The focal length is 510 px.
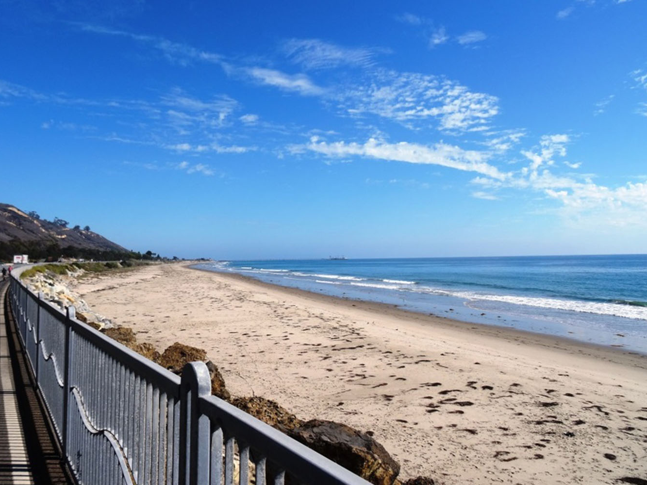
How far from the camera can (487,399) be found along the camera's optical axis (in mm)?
9290

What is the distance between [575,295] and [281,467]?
4021 cm

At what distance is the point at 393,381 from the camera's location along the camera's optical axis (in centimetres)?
1030

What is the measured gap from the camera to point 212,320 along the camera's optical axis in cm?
1942

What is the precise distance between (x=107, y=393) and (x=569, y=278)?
203 ft

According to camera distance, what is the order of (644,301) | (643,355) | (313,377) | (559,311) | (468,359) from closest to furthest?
(313,377), (468,359), (643,355), (559,311), (644,301)

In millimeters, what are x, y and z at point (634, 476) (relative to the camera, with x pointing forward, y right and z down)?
(6385, 3844, 2898)

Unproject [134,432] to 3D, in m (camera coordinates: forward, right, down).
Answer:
(2.97, -1.13, 1.13)

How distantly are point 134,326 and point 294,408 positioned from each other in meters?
11.0

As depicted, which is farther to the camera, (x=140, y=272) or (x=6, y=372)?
(x=140, y=272)

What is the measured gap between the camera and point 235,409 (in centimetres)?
187

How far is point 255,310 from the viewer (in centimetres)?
2296

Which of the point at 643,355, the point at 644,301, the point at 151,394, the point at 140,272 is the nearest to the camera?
the point at 151,394

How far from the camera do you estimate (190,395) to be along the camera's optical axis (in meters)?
2.15

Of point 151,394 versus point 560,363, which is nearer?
point 151,394

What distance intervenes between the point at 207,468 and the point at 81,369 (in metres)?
2.92

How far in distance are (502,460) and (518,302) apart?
86.7 ft

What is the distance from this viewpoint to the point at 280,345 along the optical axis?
14.2 m

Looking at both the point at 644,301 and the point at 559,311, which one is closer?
the point at 559,311

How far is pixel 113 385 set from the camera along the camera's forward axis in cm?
344

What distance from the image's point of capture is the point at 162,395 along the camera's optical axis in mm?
2569

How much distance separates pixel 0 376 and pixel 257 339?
26.0ft

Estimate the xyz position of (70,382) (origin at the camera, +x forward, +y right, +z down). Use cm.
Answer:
(478, -243, 135)
